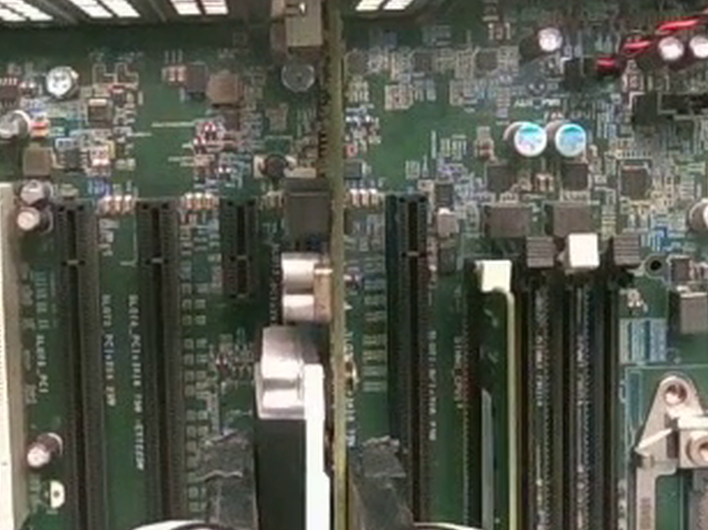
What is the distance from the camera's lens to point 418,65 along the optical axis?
225 mm

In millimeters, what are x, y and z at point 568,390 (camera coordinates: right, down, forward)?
(53, 31, 237)

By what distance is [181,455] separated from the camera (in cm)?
23.1

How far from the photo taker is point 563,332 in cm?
23.5

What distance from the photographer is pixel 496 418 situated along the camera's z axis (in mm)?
227

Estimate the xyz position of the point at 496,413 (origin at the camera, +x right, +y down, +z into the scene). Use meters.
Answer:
(0.033, 0.035, 0.226)

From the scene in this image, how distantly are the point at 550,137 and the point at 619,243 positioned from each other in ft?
0.10

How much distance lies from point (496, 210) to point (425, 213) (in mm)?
18

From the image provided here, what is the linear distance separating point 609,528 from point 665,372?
42 mm

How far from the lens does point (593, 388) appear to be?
0.24m

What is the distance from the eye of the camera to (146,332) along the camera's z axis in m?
0.23

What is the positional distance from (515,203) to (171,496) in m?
0.11

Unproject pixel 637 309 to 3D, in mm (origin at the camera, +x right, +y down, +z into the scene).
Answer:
(70, 11, 238)

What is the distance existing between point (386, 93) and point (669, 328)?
92 mm

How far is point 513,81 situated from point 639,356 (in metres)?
0.08

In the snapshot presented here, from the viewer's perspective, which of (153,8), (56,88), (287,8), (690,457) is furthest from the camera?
(690,457)

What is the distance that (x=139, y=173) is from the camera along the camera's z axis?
221mm

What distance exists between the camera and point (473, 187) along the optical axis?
0.753 feet

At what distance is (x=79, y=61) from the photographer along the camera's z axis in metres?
0.22

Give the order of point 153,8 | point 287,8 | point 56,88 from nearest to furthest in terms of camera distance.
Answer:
point 287,8 < point 153,8 < point 56,88

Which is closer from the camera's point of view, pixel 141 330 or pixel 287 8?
pixel 287 8

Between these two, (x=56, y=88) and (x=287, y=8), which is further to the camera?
(x=56, y=88)

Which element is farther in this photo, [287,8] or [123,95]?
[123,95]
